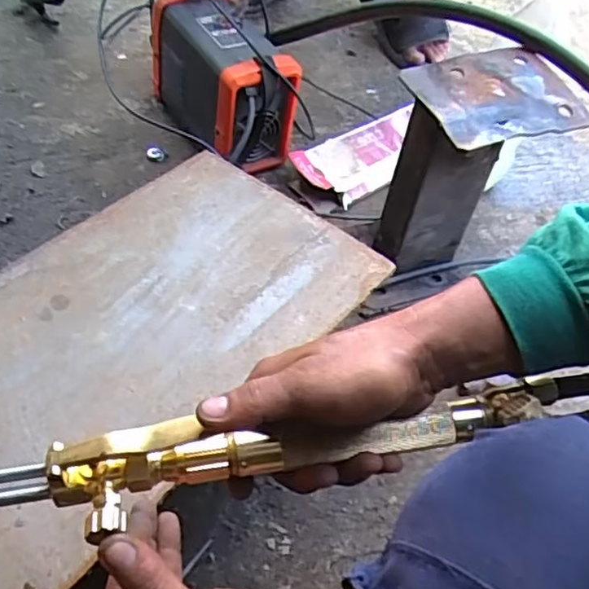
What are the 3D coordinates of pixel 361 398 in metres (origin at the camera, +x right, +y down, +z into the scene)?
(0.033, 0.052, 0.311)

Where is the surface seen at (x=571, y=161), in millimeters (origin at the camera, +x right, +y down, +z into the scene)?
(487, -235, 1089)

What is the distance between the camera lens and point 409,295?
75.9 cm

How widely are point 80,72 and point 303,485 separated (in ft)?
3.090

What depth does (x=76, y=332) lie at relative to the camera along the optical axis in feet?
1.695

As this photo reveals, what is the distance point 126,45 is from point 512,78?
2.538 ft

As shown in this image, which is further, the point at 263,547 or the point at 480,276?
the point at 263,547

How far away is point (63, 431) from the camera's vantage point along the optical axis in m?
0.460

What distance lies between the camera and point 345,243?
613 millimetres

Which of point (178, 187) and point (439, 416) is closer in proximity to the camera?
point (439, 416)

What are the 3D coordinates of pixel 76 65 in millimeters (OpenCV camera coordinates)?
(-392, -411, 1065)

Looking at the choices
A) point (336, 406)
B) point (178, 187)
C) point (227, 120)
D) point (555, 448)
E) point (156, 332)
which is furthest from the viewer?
point (227, 120)

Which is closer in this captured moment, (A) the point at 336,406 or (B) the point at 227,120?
(A) the point at 336,406

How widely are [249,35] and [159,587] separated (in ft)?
2.366

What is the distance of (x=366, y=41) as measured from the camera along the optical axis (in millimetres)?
1246

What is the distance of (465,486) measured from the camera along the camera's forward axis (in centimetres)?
22.9

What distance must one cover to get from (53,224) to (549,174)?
31.19 inches

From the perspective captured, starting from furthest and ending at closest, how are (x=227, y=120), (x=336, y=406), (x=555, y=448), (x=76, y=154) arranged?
(x=76, y=154) → (x=227, y=120) → (x=336, y=406) → (x=555, y=448)

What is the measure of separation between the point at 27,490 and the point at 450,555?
0.745 feet

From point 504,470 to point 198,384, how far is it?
312mm

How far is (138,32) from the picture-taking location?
1.166m

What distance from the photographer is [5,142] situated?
0.892 metres

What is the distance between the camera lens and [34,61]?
1.068 m
